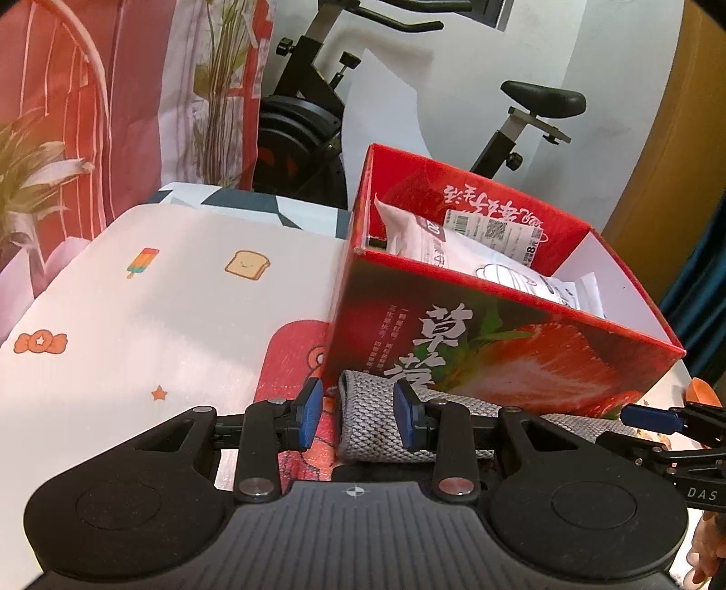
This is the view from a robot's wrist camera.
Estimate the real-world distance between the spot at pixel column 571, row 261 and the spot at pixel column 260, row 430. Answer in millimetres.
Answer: Around 436 millimetres.
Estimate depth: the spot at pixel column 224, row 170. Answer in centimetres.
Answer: Around 62.8 centimetres.
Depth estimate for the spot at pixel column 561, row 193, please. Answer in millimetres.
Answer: Around 882 millimetres.
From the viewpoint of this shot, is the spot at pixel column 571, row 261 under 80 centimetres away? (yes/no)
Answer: Yes.
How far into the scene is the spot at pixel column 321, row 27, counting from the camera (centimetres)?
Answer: Around 64.5 centimetres.
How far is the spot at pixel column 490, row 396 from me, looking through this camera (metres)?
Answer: Around 0.232 metres.
